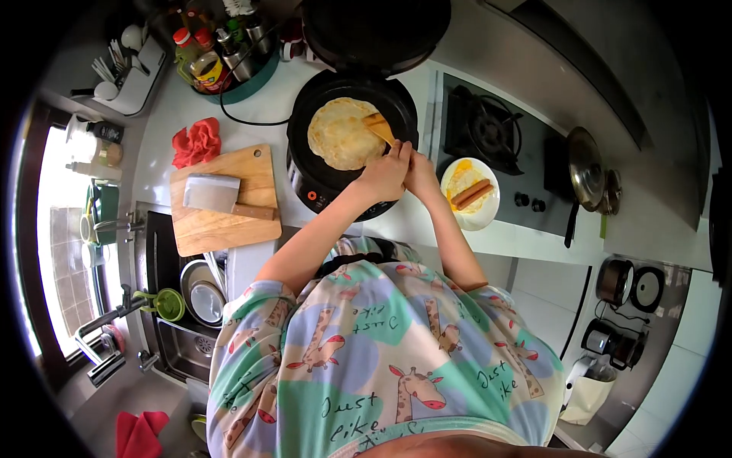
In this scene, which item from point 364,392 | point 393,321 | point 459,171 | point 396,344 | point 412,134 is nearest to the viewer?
point 364,392

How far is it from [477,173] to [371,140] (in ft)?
1.057

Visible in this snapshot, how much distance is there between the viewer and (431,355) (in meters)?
0.199

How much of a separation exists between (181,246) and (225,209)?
204 millimetres

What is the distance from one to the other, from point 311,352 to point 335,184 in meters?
0.403

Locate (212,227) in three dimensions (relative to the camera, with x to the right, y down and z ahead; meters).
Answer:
(-0.428, -0.002, 0.524)

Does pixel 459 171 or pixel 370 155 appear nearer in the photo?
pixel 370 155

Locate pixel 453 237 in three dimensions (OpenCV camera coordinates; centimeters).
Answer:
(15.1, 1.8, 41.6)

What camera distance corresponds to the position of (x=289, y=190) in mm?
576

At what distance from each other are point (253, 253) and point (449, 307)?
1.706 feet

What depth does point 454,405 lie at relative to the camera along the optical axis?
150 mm

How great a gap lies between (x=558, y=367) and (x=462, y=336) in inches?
5.09

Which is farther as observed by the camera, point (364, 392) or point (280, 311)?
point (280, 311)

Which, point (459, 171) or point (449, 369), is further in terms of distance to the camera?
point (459, 171)

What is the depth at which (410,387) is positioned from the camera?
17.1 cm

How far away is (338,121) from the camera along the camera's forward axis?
52.1cm

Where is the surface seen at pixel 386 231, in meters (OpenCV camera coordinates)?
(0.039, 0.008, 0.622)

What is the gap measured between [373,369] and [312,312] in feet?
0.330

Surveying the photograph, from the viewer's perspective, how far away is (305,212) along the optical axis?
592 millimetres

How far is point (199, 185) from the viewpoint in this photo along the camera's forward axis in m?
0.507

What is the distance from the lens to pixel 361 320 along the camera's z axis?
24.7 cm

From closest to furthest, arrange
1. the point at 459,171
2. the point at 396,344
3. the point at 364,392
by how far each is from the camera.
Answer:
the point at 364,392 → the point at 396,344 → the point at 459,171

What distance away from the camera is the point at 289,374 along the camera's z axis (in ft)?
0.569
